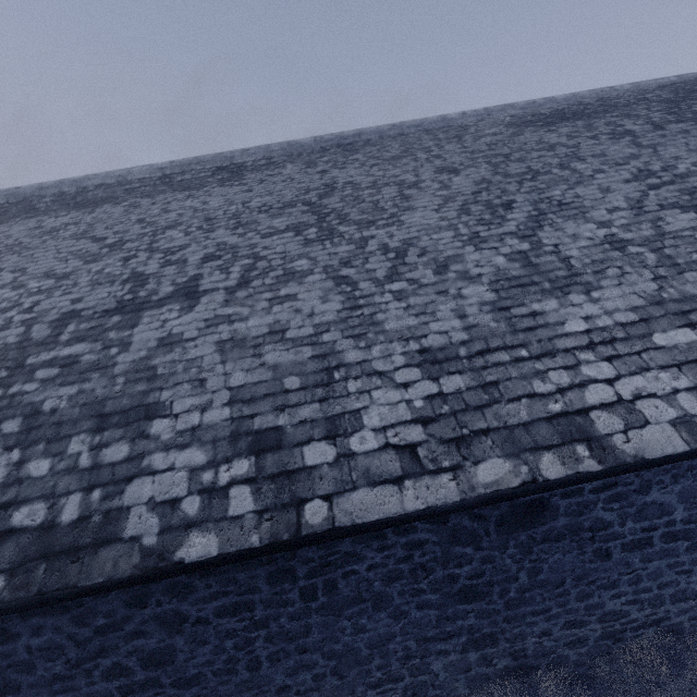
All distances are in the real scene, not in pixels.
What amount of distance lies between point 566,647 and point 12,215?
43.4 ft

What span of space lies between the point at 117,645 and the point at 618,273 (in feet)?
25.7

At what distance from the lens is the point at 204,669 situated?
3742mm

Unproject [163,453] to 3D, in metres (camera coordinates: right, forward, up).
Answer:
(-2.14, 4.04, -1.22)

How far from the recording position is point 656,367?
4219 millimetres

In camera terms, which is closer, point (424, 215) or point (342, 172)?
point (424, 215)

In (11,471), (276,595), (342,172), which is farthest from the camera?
(342,172)

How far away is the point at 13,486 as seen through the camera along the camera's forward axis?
12.9 feet

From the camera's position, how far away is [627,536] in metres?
3.94

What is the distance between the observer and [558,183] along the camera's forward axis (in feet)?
22.1

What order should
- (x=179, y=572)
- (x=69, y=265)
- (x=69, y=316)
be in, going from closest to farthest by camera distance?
(x=179, y=572)
(x=69, y=316)
(x=69, y=265)

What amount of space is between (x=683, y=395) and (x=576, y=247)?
2713 mm

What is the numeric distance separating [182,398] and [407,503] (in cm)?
304

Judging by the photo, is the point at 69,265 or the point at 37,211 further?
the point at 37,211

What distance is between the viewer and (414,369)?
14.6 ft

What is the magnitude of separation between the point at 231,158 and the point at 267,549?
8924 millimetres

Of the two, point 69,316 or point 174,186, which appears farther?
point 174,186

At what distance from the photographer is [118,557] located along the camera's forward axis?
3404 millimetres

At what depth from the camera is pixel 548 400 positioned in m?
4.07

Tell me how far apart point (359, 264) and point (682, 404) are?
14.8 ft

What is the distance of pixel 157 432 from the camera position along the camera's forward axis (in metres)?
4.20

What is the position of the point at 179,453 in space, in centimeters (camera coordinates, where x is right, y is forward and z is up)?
(-195, 402, -121)

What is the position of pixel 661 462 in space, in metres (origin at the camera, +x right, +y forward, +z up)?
(3.26, 3.63, -1.19)
